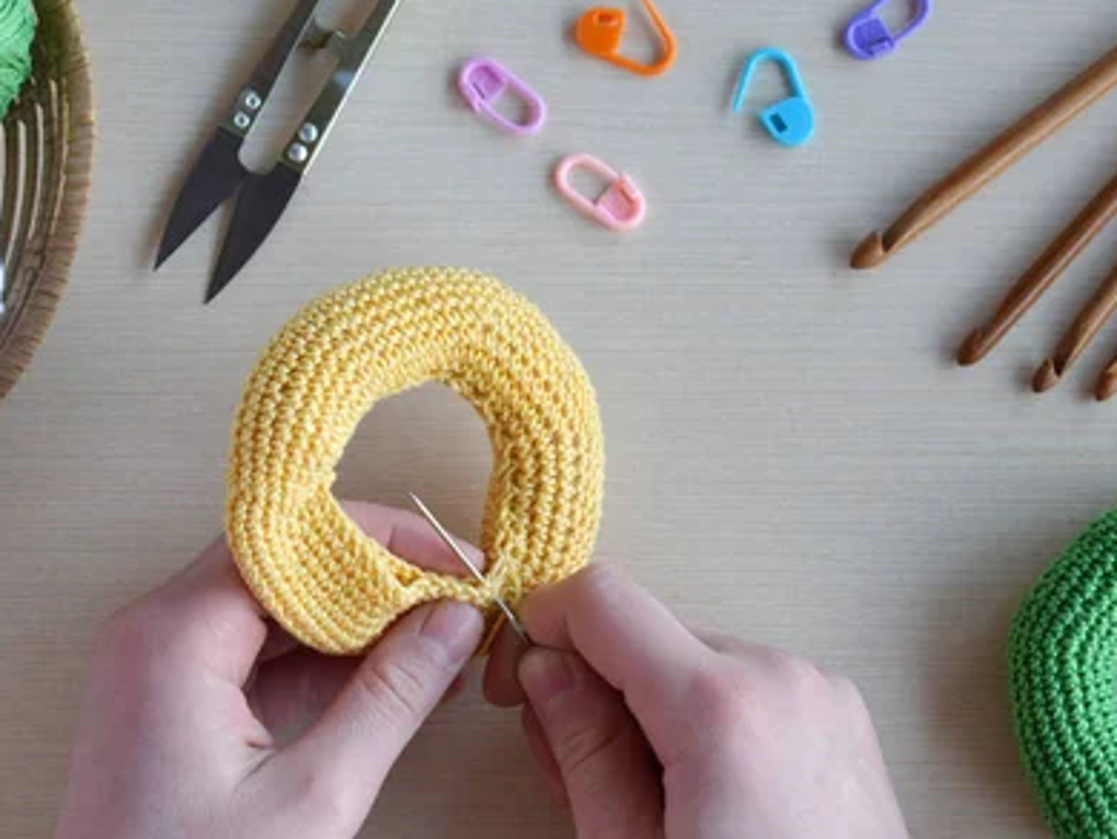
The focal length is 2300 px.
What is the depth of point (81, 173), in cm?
50.4
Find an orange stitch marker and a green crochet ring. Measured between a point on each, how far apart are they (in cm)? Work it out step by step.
Orange stitch marker: at (611, 38), depth ~ 51.8 cm
Green crochet ring: at (1098, 737), depth ~ 48.6 cm
Gap across the image ~ 18.5 cm
Depth gap = 51.8 - 48.6 = 3.2 cm
Straight-line distance = sqrt(gap across the image**2 + depth gap**2) = sqrt(18.5**2 + 3.2**2) = 18.8 cm
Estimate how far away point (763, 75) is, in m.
0.521
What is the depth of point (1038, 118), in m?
0.511
